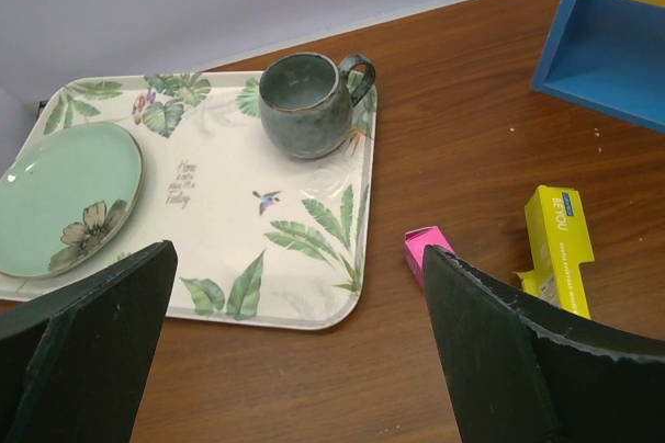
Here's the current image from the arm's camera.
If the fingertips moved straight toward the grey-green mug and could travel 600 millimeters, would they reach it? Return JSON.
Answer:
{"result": true}
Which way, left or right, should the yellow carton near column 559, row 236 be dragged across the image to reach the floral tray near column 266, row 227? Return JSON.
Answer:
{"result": "left"}
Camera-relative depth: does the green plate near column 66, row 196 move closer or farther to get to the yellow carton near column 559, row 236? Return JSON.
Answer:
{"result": "closer"}
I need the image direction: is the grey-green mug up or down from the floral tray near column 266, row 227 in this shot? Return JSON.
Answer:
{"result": "up"}
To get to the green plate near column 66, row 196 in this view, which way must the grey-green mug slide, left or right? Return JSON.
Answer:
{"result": "left"}
